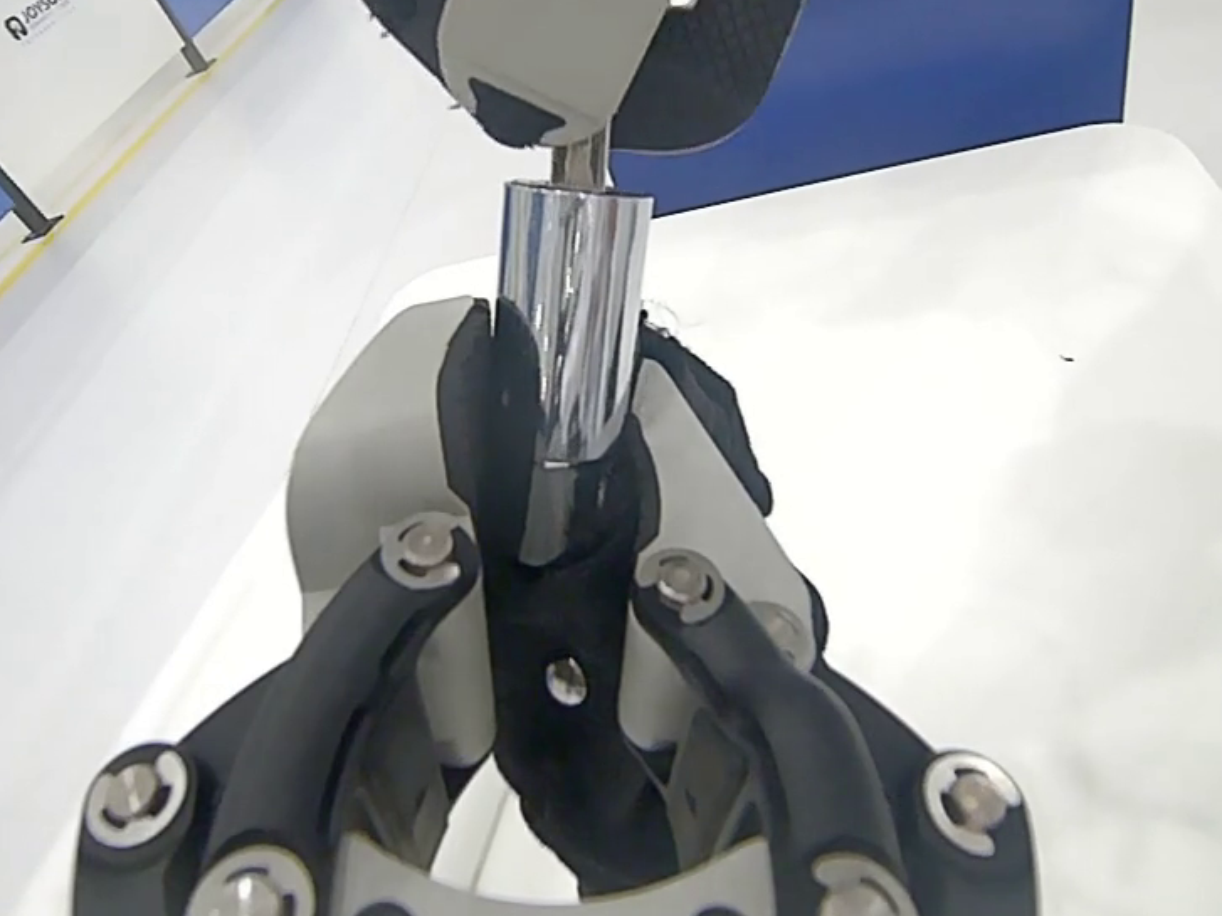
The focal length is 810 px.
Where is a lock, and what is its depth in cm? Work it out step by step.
Pixel: (572, 325)
Edges: (555, 469), (580, 186)
Span in pixels = √((580 - 555)² + (469 - 186)²) = 284 px
Physical span ≈ 3.6 cm
Depth = focal length × physical span / span in pixels = 810 × 3.6 / 284 = 10.3 cm
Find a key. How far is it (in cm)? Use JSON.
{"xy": [584, 153], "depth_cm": 10.2}
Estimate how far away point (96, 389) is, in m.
2.087
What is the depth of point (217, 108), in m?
3.562
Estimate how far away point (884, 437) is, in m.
0.432
